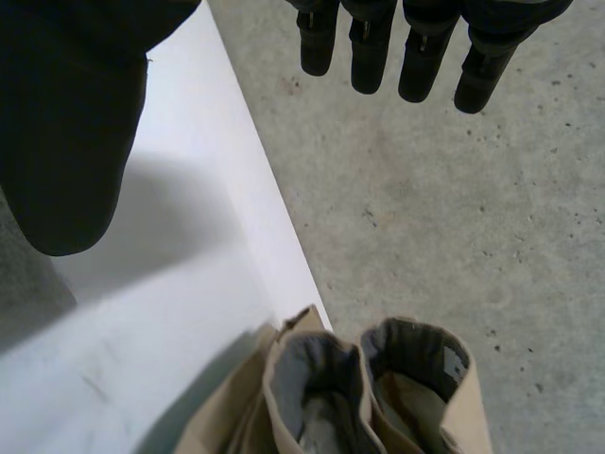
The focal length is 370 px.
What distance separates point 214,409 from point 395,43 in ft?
1.526

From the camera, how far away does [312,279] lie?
540 mm

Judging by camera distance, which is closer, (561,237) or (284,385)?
(284,385)

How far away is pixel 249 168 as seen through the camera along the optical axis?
44.7cm

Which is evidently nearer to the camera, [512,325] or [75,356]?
[75,356]

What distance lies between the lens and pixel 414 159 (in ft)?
1.605

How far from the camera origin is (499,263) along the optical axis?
484 millimetres

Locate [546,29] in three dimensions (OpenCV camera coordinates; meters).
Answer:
(0.289, -0.227, 0.431)

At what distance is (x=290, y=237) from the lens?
1.685 ft

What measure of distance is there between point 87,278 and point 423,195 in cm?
41.7

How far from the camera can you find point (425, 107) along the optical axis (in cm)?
47.5

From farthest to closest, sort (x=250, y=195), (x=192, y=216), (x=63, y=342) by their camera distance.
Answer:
1. (x=250, y=195)
2. (x=192, y=216)
3. (x=63, y=342)

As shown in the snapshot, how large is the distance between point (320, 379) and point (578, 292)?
1.398ft

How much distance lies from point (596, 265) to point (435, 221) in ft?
0.648

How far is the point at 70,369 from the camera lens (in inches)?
6.24

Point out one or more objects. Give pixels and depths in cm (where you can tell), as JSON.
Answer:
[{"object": "concrete floor", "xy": [454, 189], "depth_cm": 48.3}, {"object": "tan garment", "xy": [331, 398]}]

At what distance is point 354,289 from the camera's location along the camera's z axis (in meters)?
0.537

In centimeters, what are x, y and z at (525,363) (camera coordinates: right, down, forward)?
(30.3, 18.8, 49.5)
